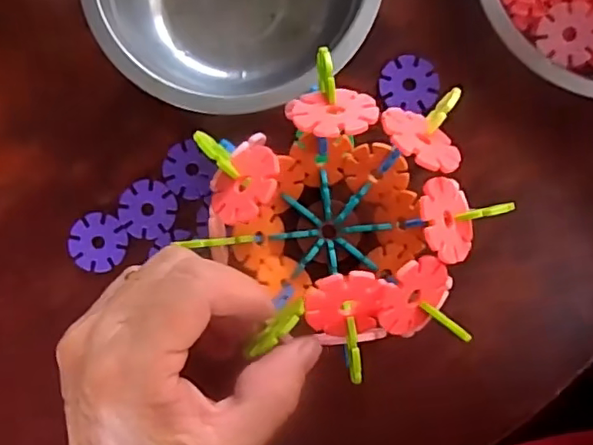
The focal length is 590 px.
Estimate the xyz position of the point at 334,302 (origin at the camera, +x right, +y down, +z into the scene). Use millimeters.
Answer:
(14, 29, 214)

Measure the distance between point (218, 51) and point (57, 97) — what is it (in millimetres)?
92

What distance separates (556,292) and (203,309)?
21.4 centimetres

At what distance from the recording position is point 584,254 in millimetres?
323

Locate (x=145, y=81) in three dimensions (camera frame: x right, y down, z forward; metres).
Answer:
(-0.072, -0.067, 0.279)

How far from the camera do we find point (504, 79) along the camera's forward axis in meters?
0.330

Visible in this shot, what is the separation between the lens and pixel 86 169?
31.8cm

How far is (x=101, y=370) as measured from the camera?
183mm

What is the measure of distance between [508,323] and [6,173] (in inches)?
11.23

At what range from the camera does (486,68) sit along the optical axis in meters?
0.330

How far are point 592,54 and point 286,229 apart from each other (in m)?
0.181

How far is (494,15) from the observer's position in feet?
0.948

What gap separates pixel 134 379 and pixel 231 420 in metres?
0.038

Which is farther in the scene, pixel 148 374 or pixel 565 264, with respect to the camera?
pixel 565 264

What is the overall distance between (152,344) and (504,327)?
0.208m

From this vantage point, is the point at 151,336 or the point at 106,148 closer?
the point at 151,336

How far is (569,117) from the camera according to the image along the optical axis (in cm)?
32.9

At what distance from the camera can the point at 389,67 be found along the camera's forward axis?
0.326 m

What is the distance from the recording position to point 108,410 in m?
0.183

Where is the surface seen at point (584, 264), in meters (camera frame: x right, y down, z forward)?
(0.154, 0.023, 0.322)
